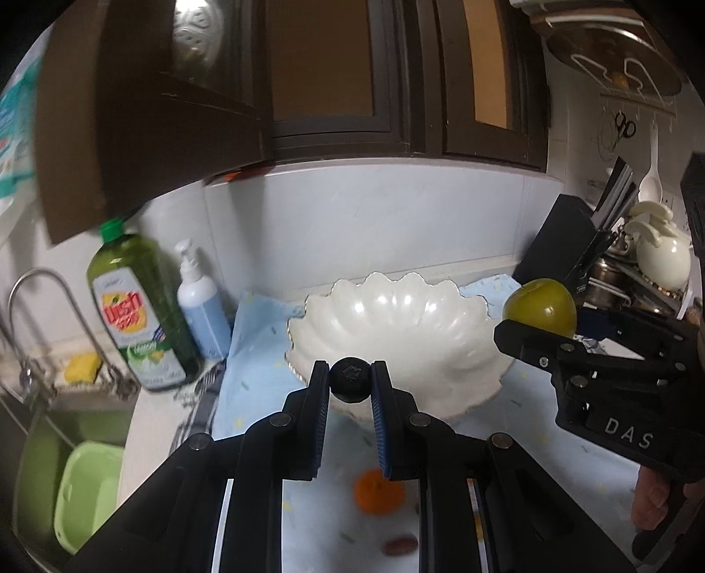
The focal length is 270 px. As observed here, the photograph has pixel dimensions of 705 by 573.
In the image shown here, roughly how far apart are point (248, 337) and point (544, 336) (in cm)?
37.9

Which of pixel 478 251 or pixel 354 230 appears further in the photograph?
pixel 478 251

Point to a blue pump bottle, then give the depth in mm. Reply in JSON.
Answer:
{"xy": [201, 304], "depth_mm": 315}

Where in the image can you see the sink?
(57, 445)

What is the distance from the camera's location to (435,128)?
0.410 m

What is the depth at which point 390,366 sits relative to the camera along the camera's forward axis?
0.351 meters

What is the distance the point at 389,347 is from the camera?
382mm

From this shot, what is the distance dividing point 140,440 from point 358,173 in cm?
48.2

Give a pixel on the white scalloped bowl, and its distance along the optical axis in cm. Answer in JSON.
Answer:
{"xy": [397, 322], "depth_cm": 42.1}

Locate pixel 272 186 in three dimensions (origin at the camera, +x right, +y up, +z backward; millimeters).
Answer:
(-106, 155, -337)

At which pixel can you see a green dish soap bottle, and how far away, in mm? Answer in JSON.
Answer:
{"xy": [137, 313], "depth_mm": 250}

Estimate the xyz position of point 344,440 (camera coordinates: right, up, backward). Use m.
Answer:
(-0.005, -0.151, -0.263)

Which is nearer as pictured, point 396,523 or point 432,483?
point 432,483

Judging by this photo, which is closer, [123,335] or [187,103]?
[187,103]

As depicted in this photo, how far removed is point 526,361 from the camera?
0.108 meters

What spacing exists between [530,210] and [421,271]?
31.3cm

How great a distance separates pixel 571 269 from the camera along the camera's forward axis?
365 millimetres

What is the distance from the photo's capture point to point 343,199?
376 mm

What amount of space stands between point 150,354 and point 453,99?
2.134 feet

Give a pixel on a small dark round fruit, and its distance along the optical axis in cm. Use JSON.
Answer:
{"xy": [350, 380], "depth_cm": 11.6}

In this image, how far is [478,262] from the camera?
1.674 feet

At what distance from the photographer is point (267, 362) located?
1.212ft
